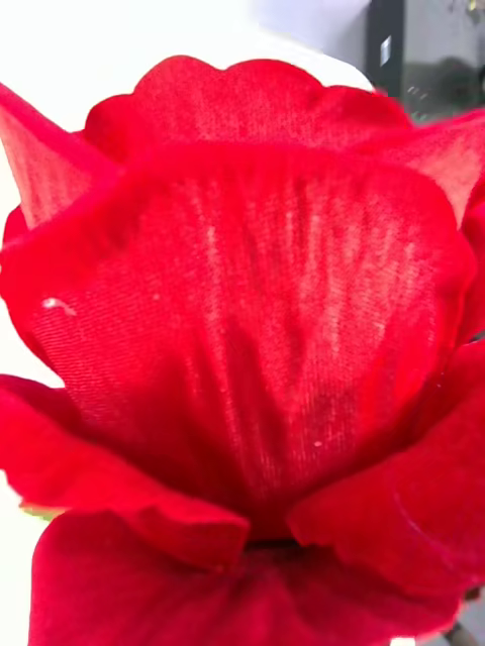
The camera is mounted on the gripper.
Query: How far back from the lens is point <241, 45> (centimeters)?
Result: It's 32.8 cm away.
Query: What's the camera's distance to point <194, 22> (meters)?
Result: About 0.307 m from the camera.
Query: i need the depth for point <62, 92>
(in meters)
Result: Estimated at 0.259 m.
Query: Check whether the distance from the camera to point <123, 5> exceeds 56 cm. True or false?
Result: false
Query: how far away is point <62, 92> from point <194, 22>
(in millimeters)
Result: It comes to 127 mm.
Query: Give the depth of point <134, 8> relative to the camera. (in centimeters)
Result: Close to 28.5 cm.
